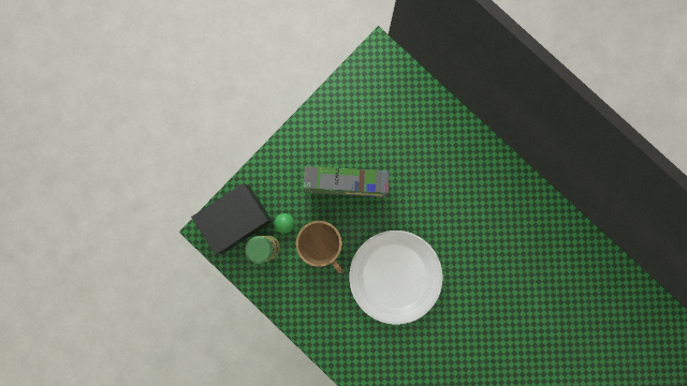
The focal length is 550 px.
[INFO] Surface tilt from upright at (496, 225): 90°
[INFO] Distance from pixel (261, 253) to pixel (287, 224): 11.6 centimetres
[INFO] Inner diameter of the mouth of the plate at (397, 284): 18.9 centimetres
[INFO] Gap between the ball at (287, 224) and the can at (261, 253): 1.7 centimetres
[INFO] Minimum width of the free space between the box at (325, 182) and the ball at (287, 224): 6.1 centimetres
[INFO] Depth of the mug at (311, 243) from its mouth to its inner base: 8.0 centimetres
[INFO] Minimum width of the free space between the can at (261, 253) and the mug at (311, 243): 4.2 centimetres
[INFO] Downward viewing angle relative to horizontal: 86°
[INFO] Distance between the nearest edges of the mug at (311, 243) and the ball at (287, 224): 2.2 centimetres
